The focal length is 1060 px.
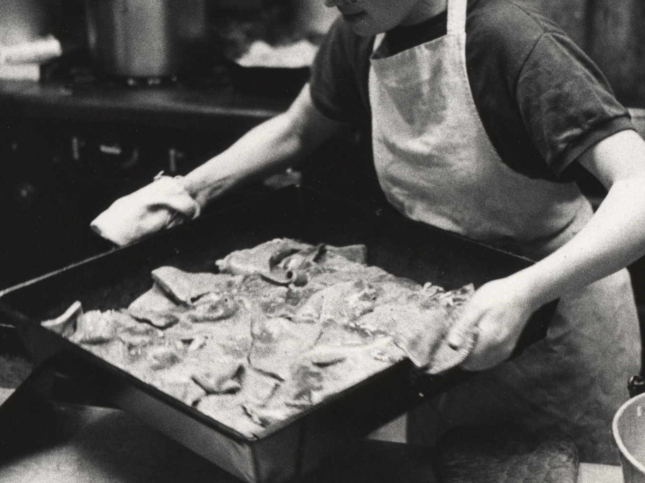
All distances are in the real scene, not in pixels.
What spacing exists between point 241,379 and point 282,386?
0.08 metres

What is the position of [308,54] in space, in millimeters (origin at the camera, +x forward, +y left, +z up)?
(3646, 49, 649)

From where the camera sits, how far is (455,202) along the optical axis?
218 centimetres

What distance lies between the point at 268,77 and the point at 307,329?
1701mm

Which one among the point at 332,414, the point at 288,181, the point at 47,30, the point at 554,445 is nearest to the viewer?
the point at 332,414

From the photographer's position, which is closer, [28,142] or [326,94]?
[326,94]

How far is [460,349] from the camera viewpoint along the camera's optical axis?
1627 mm

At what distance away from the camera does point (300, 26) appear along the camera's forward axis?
390cm

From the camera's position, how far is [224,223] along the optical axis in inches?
88.0

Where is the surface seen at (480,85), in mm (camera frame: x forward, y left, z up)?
(2012, -300, 297)

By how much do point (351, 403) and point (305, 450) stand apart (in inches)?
3.8

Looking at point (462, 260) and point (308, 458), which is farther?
point (462, 260)

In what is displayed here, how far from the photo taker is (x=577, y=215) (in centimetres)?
223

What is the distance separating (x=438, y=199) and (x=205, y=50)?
5.86ft

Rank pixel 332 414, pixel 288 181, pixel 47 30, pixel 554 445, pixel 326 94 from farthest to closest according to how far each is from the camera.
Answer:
pixel 47 30 > pixel 288 181 > pixel 326 94 > pixel 554 445 > pixel 332 414

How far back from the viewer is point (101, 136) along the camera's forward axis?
11.3 ft

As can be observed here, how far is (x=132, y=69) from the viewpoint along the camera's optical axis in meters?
3.59

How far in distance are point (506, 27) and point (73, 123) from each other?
1.92 meters

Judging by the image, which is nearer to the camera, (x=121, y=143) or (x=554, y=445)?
(x=554, y=445)

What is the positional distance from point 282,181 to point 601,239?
164 cm

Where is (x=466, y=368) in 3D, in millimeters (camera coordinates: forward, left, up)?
(1682, -226, -199)

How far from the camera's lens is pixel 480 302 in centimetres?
165

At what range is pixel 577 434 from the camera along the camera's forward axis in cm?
225
